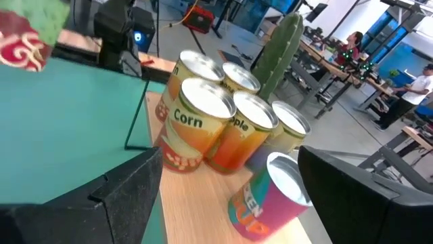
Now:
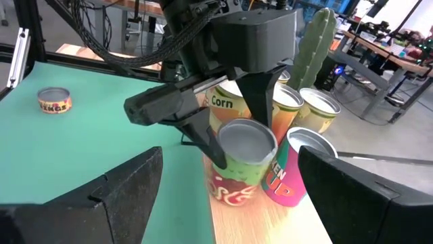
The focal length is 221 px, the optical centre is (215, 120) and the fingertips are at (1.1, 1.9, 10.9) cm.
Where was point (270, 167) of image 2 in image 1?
[243, 198]
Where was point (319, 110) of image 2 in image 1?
[292, 129]
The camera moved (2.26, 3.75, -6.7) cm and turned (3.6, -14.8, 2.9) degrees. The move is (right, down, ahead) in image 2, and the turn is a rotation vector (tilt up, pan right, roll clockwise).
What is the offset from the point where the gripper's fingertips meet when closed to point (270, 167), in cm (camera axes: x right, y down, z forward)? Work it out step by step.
In image 1: (243, 198)
Lens distortion: small
With the camera's turn undone = (243, 198) rotated by (-3.6, 14.8, -2.9) degrees = (311, 217)
Shift in y = 217 − 167 = 50 px
Pixels from centre = 217 − 120 = 97 px
Depth = (focal length × move down − pixels from centre × move ahead) / shift = (221 × 3.75 − 97 × (-6.7)) / 50 = (828.75 − (-649.9)) / 50 = 1478.65 / 50 = 29.6 cm
Right of the camera = (x − centre x) × depth / focal length = (270 − 215) × 29.6 / 221 = 7.4 cm
Down from the camera = (y − centre y) × depth / focal length = (167 − 120) × 29.6 / 221 = 6.3 cm
From the fingertips = (right, down, depth) − fingertips = (7.4, 6.3, 29.6) − (1.1, 1.9, 10.9) = (6.3, 4.4, 18.7) cm
Would the fingertips close on that exact spot? no
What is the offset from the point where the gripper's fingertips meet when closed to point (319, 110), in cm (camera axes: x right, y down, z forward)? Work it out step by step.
In image 1: (292, 129)
Lens distortion: small
With the camera's turn undone = (292, 129) rotated by (-3.6, 14.8, -2.9) degrees = (365, 139)
Shift in x = 365 − 319 = 46 px
Pixels from centre = 365 − 215 = 150 px
Depth = (focal length × move right − pixels from centre × move ahead) / shift = (221 × 2.26 − 150 × (-6.7)) / 46 = (499.46 − (-1005)) / 46 = 1504.46 / 46 = 32.7 cm
Right of the camera ≈ 15.5 cm
Down from the camera ≈ -1.5 cm
From the fingertips = (right, down, depth) − fingertips = (15.5, -1.5, 32.7) − (1.1, 1.9, 10.9) = (14.4, -3.4, 21.8) cm
Would the fingertips close on that exact spot? no
